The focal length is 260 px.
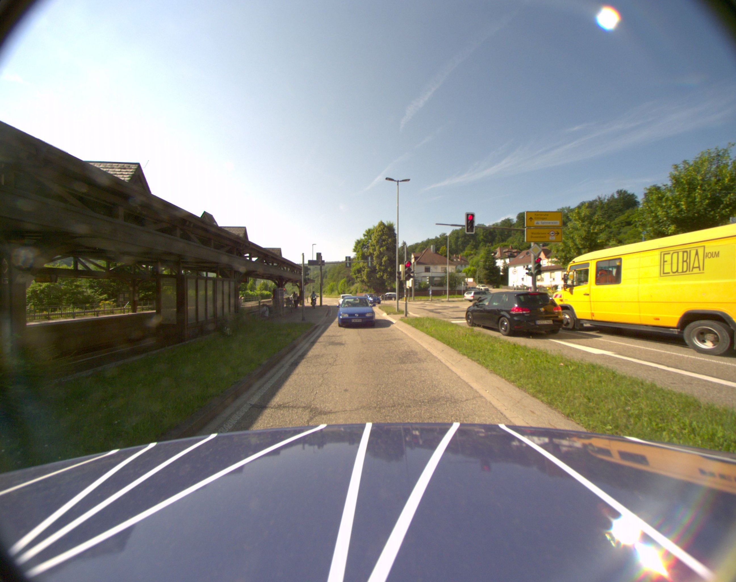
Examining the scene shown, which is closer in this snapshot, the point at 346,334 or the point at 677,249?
the point at 677,249

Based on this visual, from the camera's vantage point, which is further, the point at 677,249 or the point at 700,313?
the point at 677,249

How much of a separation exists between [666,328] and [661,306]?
55 centimetres

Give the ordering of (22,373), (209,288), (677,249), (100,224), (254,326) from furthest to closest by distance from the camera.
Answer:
(254,326) → (209,288) → (677,249) → (100,224) → (22,373)

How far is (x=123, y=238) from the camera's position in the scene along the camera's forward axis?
5.57 meters

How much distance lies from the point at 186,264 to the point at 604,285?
14.1m

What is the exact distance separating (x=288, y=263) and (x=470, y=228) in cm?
1705

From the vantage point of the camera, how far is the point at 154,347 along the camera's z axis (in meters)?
9.65

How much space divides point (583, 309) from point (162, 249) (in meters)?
12.7

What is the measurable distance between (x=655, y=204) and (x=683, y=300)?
1383cm

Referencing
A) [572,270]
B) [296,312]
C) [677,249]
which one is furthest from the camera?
[296,312]

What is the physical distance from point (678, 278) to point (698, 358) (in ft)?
5.89

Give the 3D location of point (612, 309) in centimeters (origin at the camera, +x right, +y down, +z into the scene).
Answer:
(713, 47, 756)

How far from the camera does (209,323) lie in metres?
9.83

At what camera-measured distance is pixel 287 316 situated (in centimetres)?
1946

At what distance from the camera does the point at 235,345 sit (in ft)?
26.2

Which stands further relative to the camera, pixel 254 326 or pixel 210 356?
pixel 254 326

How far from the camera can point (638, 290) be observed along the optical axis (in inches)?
271

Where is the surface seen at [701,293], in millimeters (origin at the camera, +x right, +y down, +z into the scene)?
(7200, 1, 5606)

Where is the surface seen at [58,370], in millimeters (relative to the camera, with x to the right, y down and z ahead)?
(-4535, 1116, 3764)

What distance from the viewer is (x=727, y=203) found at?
1218 centimetres

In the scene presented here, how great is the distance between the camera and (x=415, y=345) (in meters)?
8.14

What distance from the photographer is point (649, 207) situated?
14.8m
